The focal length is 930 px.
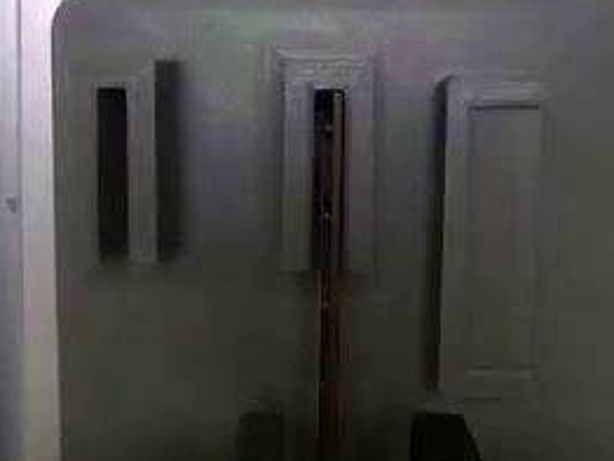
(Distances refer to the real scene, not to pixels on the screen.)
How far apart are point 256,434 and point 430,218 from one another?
0.05 m

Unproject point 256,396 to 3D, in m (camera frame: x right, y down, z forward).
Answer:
(-0.010, 0.032, 0.179)

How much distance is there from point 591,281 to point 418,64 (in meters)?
0.05

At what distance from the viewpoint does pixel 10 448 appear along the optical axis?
0.630 ft

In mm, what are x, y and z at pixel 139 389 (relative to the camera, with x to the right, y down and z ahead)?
(-32, 31, 179)

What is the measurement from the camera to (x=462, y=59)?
168 millimetres

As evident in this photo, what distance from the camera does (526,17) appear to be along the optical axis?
0.17 metres

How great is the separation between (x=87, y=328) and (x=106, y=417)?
1.8 centimetres

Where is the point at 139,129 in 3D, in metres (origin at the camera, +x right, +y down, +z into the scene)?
(-0.028, -0.017, 0.151)

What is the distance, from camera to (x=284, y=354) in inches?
6.98

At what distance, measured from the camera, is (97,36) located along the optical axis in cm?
16.6

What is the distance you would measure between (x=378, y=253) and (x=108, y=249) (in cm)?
5.0

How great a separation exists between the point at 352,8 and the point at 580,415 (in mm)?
89

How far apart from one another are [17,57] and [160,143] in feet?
0.15

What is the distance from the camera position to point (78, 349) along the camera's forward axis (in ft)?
0.58

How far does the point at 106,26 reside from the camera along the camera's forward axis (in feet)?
0.55

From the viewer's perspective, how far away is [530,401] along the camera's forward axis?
7.07 inches

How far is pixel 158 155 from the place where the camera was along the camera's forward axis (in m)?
0.15
